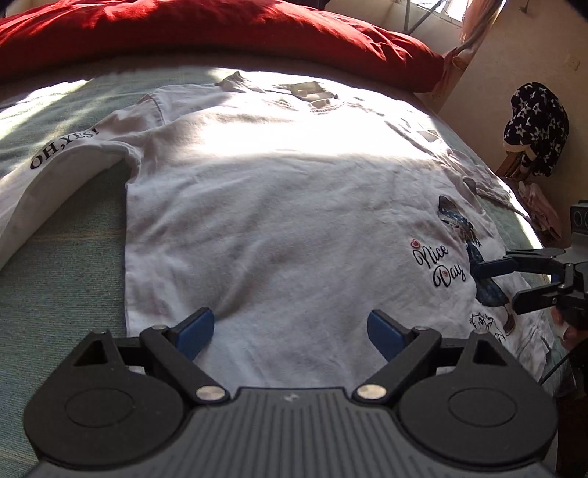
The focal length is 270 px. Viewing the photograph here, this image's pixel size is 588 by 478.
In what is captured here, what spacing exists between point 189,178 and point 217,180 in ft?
0.076

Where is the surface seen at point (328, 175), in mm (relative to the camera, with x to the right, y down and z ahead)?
(37, -71, 260)

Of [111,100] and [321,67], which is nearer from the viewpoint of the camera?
[111,100]

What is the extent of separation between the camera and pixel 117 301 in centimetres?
13.7

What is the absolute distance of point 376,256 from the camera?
0.214 metres

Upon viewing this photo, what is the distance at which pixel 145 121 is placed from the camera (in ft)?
0.789

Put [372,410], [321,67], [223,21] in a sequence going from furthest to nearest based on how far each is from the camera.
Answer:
[321,67] > [223,21] > [372,410]

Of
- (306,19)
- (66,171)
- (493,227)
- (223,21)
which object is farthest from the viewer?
(306,19)

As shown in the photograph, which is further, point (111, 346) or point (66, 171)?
point (66, 171)

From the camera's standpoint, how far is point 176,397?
0.056 metres

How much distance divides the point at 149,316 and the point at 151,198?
3.47 inches

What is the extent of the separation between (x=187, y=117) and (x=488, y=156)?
1.741m

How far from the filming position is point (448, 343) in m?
0.086

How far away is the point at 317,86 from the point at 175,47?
30.7 centimetres

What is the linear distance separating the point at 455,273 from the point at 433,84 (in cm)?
85.8

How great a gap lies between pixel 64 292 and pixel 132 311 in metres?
0.053

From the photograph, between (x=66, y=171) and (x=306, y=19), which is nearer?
(x=66, y=171)

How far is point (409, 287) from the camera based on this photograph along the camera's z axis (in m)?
0.207

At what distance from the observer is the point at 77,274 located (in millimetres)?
136

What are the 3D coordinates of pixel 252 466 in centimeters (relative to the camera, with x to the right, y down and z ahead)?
(-0.7, 3.9, 3.8)

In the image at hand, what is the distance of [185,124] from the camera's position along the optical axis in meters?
0.235

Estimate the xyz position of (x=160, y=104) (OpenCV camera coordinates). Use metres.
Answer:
(-0.151, -0.167, 0.260)

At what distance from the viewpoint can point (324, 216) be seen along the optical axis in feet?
0.732
